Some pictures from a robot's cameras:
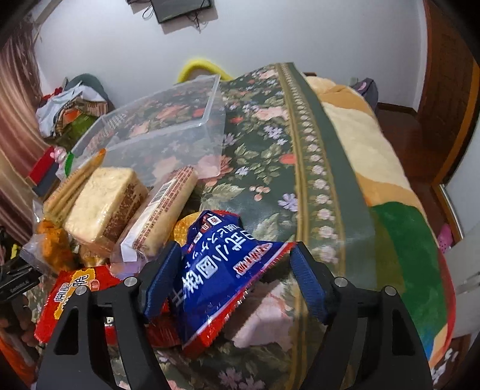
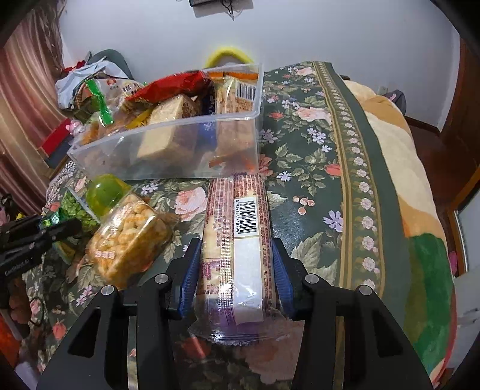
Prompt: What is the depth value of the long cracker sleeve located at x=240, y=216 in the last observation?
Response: It's about 118 mm away.

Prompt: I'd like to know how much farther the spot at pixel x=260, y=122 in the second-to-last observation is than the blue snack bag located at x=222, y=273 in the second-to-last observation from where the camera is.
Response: The spot at pixel x=260, y=122 in the second-to-last observation sits 162 mm further back.

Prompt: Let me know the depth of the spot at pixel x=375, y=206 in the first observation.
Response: It's 137 mm away.

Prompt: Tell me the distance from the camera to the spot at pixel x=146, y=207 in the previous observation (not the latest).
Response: Roughly 140 mm.

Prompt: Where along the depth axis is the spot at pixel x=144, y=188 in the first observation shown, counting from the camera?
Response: It's 157 mm away.

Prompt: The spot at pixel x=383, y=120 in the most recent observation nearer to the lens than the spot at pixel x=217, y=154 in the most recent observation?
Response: No.

